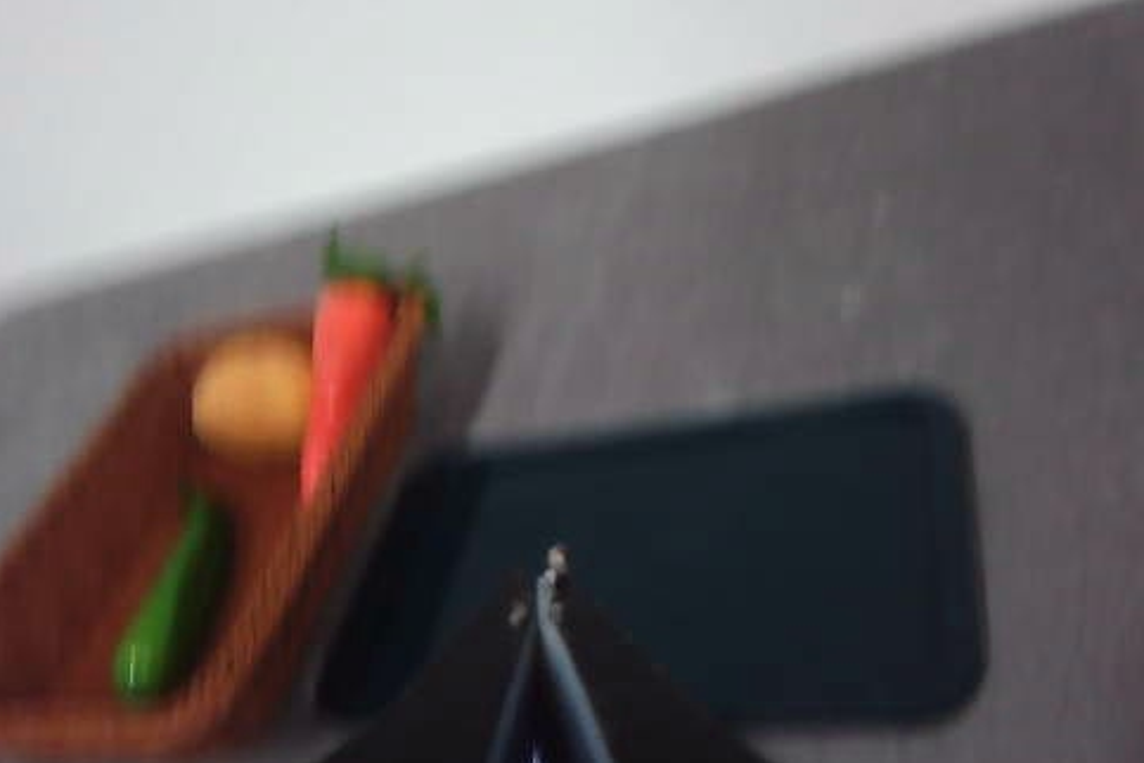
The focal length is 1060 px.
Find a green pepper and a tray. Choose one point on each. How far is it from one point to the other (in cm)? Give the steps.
Green pepper: pixel (157, 648), depth ~ 48.3 cm
Tray: pixel (10, 681), depth ~ 50.9 cm
Offset in the image plane ~ 8.1 cm
Depth offset = 50.9 - 48.3 = 2.6 cm
Total distance = sqrt(offset in the image plane**2 + depth offset**2) = sqrt(8.1**2 + 2.6**2) = 8.5 cm
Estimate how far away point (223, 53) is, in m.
0.795
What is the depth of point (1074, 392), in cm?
42.6
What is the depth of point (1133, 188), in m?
0.502
